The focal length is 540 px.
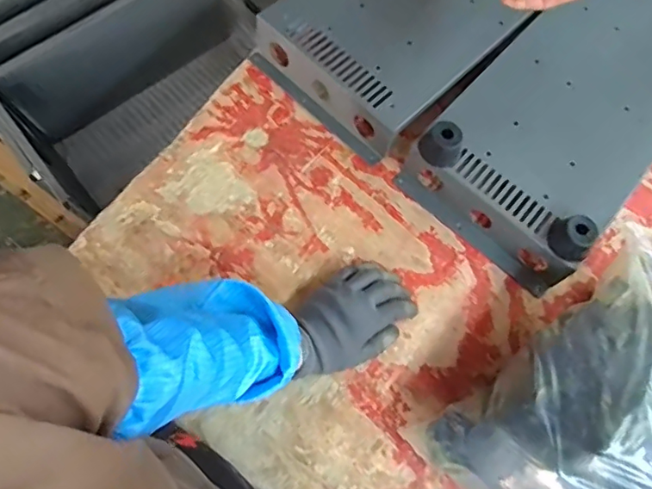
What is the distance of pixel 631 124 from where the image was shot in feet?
2.15

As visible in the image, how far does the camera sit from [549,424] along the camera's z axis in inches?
17.99

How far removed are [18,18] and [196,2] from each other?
328 mm

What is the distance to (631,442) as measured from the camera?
1.396 ft

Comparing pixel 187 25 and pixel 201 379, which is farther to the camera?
pixel 187 25

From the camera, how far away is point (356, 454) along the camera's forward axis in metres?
0.58

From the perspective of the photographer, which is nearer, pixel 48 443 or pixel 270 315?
pixel 48 443

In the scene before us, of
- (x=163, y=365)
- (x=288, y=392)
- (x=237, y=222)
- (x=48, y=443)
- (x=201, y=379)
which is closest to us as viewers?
(x=48, y=443)

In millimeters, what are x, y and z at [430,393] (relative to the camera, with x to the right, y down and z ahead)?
(119, 170, 605)

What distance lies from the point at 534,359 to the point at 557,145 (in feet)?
0.92

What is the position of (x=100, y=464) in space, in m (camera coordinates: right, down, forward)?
(-0.097, 0.095, 0.237)

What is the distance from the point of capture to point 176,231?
0.66m

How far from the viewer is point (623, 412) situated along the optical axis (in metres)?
0.43

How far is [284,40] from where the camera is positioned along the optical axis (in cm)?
69.5

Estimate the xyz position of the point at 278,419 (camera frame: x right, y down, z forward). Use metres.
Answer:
(-0.052, 0.193, 0.593)

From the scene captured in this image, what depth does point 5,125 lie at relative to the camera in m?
1.12

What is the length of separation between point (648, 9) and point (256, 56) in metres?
0.56

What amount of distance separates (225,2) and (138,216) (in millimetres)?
683

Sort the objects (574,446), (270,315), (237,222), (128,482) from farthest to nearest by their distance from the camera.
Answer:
(237,222) > (270,315) > (574,446) > (128,482)

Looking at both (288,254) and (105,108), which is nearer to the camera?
(288,254)

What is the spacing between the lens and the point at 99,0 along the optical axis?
41.34 inches

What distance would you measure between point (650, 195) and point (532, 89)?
20.4 centimetres

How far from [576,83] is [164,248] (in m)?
0.56
